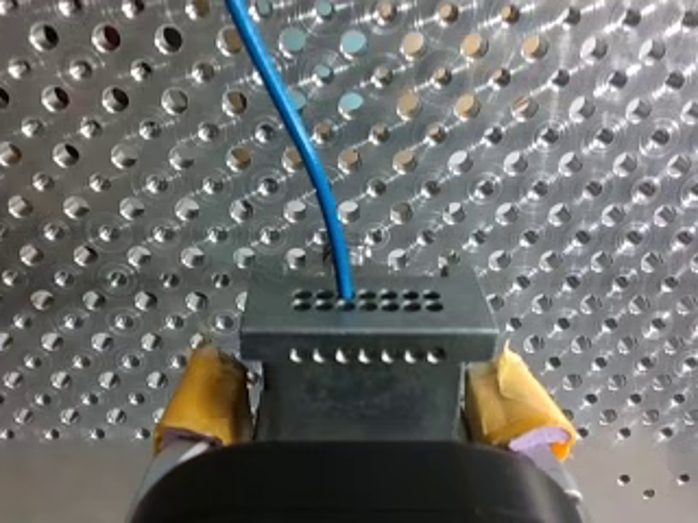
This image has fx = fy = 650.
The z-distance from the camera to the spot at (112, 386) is 0.284 m.
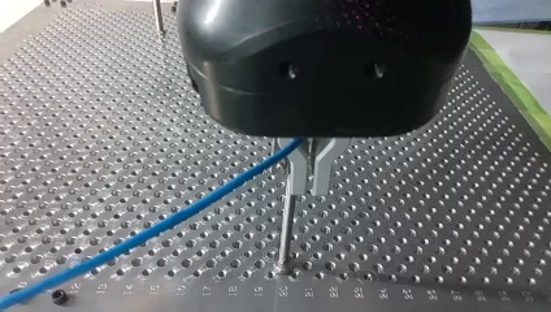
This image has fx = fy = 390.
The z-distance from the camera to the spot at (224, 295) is 0.306 m.
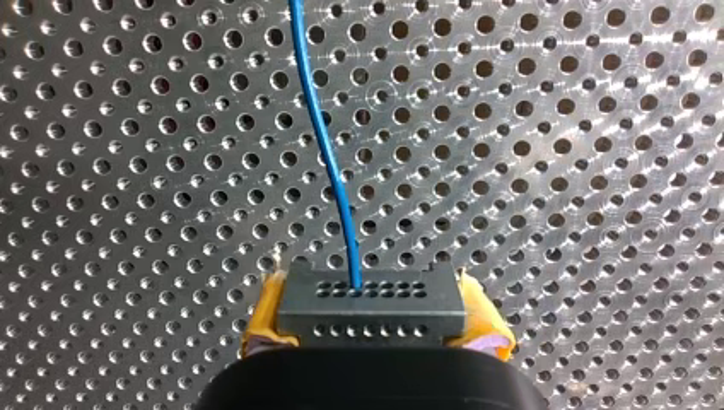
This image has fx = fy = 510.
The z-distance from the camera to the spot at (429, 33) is 0.245 m.
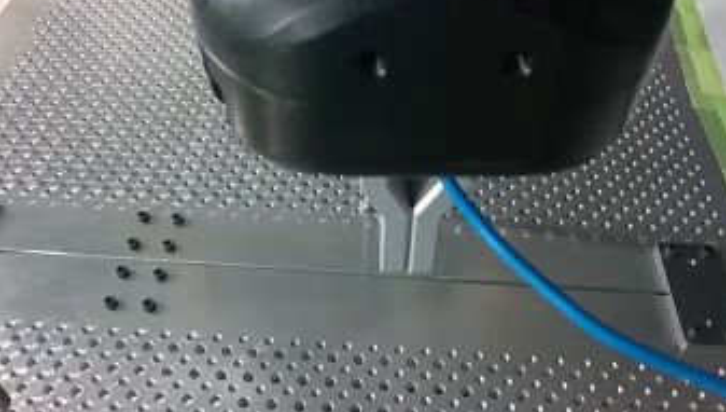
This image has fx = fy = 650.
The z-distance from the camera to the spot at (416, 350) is 0.494 m.
